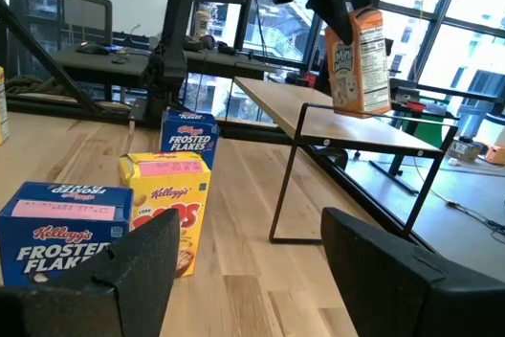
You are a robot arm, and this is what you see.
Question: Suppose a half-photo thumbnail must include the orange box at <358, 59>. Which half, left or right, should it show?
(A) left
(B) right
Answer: B

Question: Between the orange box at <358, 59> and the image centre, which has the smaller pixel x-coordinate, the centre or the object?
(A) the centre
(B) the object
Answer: A

